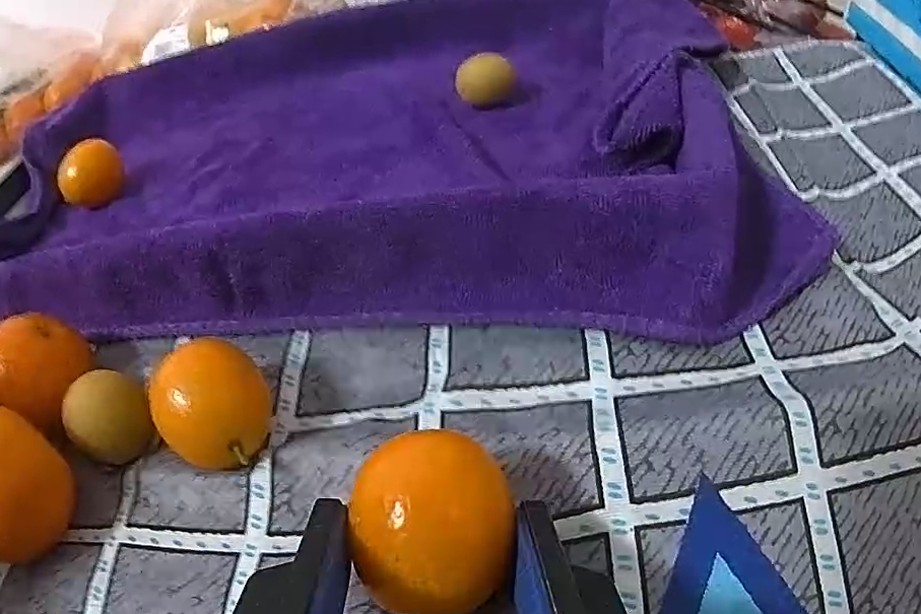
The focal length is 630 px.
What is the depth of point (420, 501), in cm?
10.5
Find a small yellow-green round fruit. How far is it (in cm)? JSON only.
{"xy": [485, 78], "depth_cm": 24.1}
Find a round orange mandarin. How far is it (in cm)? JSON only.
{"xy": [432, 525], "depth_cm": 10.3}
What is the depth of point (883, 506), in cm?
10.3
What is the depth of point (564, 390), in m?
0.149
